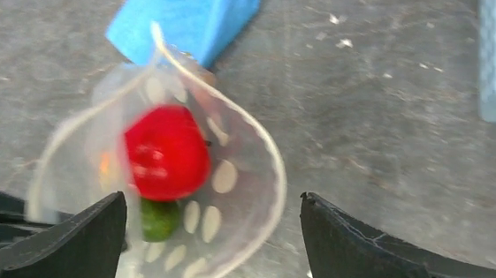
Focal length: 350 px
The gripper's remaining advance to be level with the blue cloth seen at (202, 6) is 27.0 cm.
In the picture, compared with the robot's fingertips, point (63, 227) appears lower.
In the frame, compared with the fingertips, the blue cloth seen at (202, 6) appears higher.
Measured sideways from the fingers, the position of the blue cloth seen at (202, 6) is 1.2 cm left.
